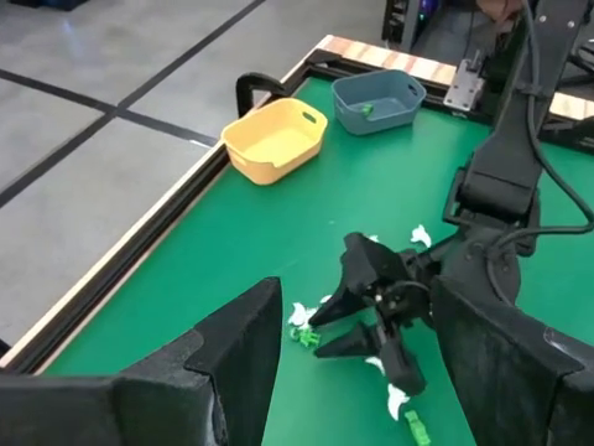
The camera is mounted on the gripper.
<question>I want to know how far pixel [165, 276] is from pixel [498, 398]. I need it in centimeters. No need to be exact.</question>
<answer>50 centimeters</answer>
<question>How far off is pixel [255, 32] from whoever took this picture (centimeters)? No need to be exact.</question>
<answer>It's 297 centimeters away.</answer>
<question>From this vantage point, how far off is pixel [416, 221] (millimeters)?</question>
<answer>The camera is 595 millimeters from pixel [416, 221].</answer>
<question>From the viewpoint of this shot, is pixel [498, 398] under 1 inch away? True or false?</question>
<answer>false</answer>
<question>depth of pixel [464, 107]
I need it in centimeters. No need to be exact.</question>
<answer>That's 77 centimeters.</answer>
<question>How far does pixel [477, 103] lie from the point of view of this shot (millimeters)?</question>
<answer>Close to 778 millimeters.</answer>
